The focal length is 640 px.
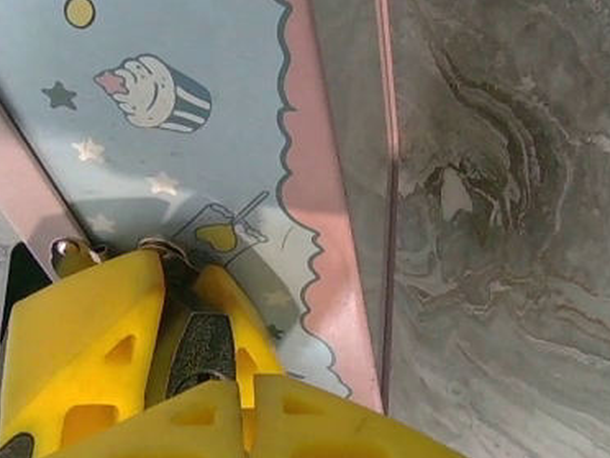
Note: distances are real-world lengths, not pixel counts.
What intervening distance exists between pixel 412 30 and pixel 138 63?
0.18 m

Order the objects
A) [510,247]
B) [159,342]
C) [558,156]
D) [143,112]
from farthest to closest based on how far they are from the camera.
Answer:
[510,247]
[558,156]
[159,342]
[143,112]

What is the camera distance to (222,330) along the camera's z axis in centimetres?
11.7

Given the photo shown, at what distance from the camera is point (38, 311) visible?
0.12 metres

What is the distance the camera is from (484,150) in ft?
0.68

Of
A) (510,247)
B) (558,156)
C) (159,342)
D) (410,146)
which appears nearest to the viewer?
(159,342)

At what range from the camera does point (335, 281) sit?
124 millimetres

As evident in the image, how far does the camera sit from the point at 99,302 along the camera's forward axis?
11.7 centimetres

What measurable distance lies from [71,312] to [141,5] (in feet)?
0.20

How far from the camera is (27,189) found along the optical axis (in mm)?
116

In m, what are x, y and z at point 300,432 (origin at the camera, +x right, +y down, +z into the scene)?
(-0.001, 0.023, 0.077)

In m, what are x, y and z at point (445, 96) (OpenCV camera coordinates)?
(0.049, -0.047, 0.228)

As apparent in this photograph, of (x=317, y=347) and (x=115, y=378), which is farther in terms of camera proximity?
(x=317, y=347)

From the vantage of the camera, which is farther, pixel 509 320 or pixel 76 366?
pixel 509 320

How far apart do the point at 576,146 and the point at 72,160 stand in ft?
0.40

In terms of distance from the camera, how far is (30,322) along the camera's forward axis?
0.12 meters

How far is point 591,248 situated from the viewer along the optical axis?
0.542 feet

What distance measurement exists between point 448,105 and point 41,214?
15.1 cm

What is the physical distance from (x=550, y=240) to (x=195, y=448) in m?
0.14

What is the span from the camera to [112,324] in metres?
0.11

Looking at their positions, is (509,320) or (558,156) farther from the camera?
(509,320)

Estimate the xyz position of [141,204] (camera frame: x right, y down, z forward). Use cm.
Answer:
(-3.1, -0.5, 11.8)
